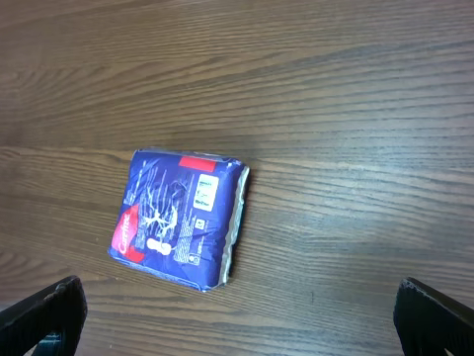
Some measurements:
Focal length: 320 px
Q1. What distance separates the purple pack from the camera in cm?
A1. 30.5 cm

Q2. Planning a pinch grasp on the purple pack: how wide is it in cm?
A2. 12.2 cm

